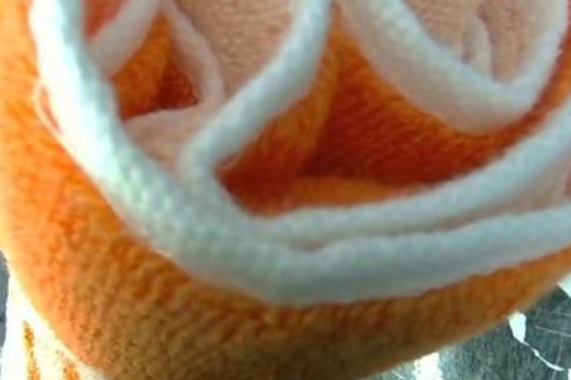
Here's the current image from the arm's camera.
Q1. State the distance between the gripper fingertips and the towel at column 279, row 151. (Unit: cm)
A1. approx. 8.7 centimetres

